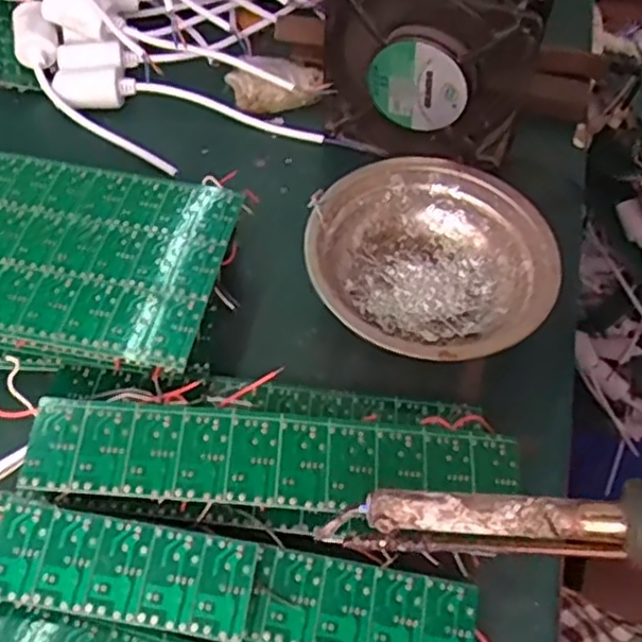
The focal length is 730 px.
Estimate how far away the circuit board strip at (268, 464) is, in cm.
30.2
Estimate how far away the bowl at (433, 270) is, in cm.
39.5
